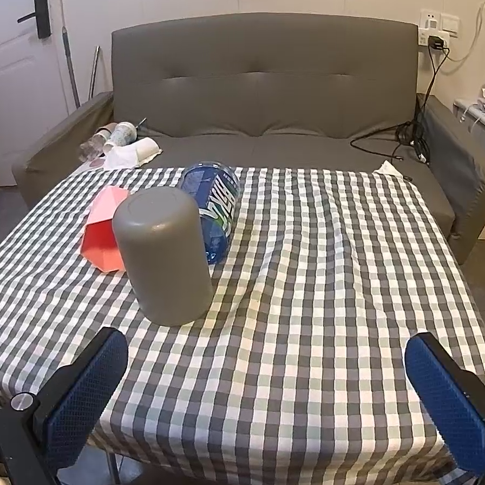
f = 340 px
**To protect a centred gripper from the cup, on which side should a bumper pad go, left or right?**
Left

**Dragging the cup to the left in the image: away from the centre or toward the centre?**
Away from the centre

